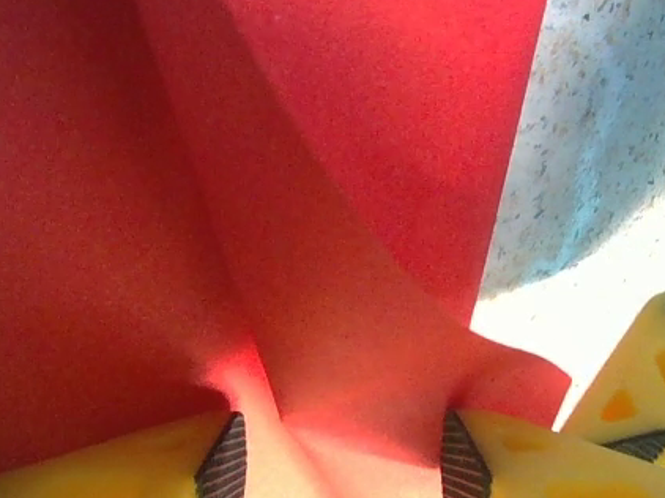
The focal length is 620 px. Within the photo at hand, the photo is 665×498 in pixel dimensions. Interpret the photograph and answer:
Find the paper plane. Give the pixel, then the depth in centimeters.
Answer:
(303, 136), 7.8 centimeters

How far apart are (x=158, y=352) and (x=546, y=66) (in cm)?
8.4

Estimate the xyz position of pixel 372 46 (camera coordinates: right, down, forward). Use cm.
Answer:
(0.5, -2.7, 8.0)

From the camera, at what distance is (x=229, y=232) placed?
7.6 cm

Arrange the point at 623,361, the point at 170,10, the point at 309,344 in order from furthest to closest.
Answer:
the point at 623,361 → the point at 309,344 → the point at 170,10

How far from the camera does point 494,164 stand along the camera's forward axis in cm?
11.4

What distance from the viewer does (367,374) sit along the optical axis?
9.3 centimetres

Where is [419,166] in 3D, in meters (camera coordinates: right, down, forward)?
(0.014, -0.013, 0.098)

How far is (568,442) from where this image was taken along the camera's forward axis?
77 mm

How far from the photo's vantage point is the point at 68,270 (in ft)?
0.21

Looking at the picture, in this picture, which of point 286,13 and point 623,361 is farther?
point 623,361

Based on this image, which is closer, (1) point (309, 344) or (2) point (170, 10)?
(2) point (170, 10)

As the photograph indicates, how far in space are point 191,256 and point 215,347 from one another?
0.050 ft

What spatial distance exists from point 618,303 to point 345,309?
0.511 feet

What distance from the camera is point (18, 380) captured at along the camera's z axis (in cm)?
6.7

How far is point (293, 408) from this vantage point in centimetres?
9.4

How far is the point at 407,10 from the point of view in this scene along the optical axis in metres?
0.08
